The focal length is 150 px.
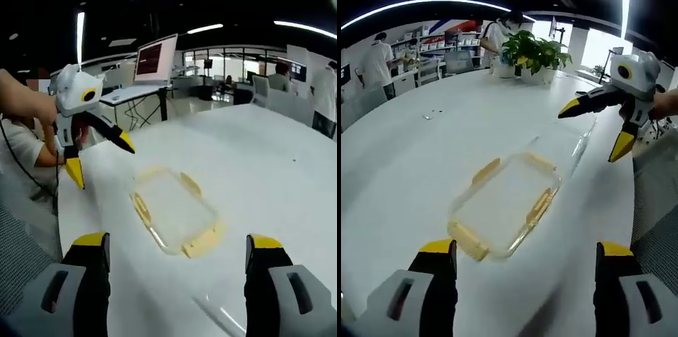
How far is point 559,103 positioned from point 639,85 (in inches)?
17.66

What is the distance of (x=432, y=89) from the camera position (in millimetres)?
670

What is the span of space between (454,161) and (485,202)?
114mm

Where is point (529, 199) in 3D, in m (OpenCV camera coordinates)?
(0.031, 0.047, 0.227)

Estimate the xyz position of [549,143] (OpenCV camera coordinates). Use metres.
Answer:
(0.090, -0.057, 0.337)

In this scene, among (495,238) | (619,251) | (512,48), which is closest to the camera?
(619,251)

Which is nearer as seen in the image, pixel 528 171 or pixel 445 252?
pixel 445 252

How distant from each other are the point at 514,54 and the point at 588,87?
2.322 ft

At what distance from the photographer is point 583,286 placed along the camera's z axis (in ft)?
0.430

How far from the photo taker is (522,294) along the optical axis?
130mm

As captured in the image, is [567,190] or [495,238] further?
[567,190]

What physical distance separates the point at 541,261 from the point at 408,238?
0.630 feet

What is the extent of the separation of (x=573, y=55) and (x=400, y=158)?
232.75 inches

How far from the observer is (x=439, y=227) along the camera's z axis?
0.186m

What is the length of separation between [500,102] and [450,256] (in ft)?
1.688

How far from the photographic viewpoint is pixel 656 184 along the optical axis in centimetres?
22.5

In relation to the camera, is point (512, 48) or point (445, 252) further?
point (512, 48)

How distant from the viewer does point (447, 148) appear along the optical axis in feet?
1.013

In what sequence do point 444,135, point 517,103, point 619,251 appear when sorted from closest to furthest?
point 619,251 → point 444,135 → point 517,103

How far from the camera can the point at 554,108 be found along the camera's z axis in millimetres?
504

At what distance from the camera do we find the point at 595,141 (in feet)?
1.214

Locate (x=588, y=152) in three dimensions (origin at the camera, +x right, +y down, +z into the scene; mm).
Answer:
(190, -40, 327)

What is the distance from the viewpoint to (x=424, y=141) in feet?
1.073
